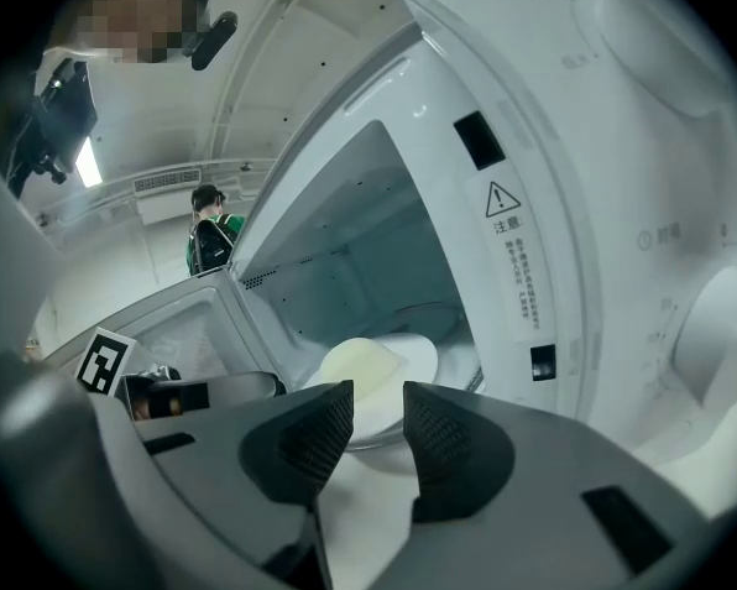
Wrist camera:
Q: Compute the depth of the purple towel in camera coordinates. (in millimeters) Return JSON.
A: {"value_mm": null}
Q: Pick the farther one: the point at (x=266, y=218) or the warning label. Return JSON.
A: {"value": "point at (x=266, y=218)"}
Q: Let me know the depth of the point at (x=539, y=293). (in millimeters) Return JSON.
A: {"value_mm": 60}
